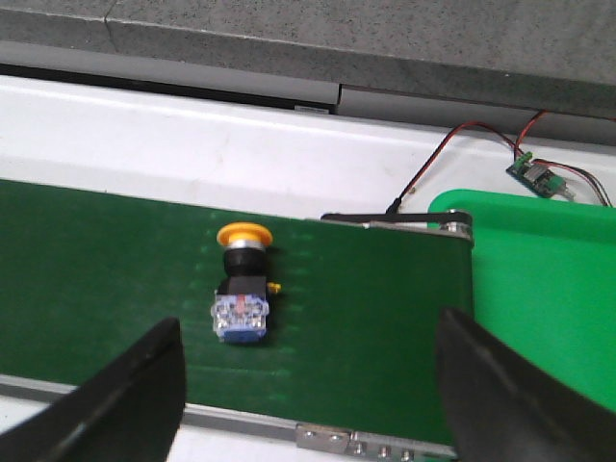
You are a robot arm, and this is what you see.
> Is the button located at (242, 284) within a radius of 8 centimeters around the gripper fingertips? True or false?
false
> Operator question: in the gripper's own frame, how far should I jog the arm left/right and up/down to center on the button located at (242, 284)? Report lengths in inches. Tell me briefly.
Move 1.8 inches left and 3.0 inches down.
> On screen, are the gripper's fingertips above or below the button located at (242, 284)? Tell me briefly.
In the image, the gripper's fingertips are below the button located at (242, 284).
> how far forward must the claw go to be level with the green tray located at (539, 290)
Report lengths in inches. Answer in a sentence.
The remaining forward travel before the fingers are even with the green tray located at (539, 290) is 10.3 inches.
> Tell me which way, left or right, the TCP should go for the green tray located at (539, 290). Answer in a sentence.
The green tray located at (539, 290) lies to the gripper's right.
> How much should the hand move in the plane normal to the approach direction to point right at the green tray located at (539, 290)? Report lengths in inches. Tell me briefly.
Move the gripper 7.6 inches right and 5.0 inches down.
